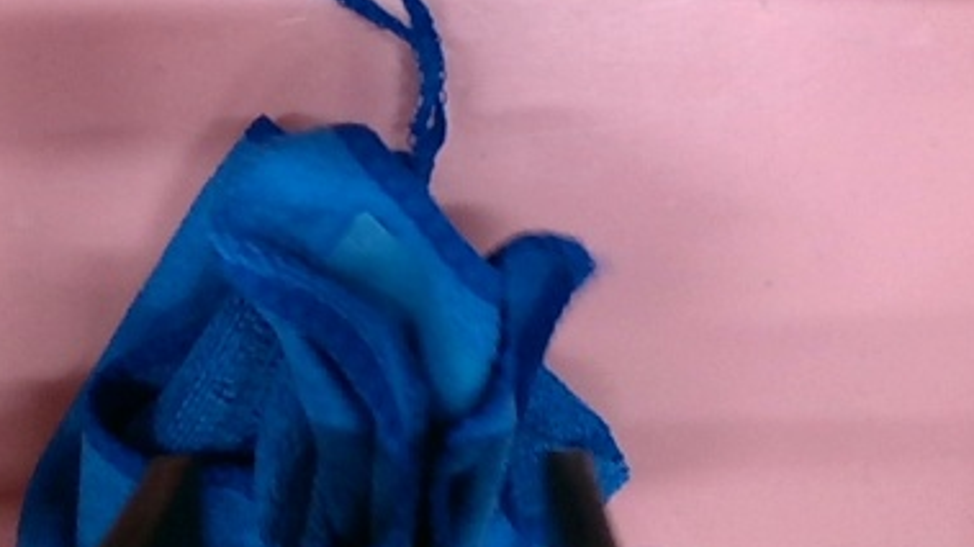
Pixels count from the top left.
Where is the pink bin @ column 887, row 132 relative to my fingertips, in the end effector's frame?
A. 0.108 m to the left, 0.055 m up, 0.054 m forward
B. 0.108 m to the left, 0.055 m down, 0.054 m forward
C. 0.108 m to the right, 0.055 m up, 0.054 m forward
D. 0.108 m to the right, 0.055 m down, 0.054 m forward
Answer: C
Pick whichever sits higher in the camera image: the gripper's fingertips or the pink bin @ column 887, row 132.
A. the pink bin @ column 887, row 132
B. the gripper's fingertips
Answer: A
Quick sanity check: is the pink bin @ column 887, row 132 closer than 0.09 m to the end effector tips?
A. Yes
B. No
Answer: B
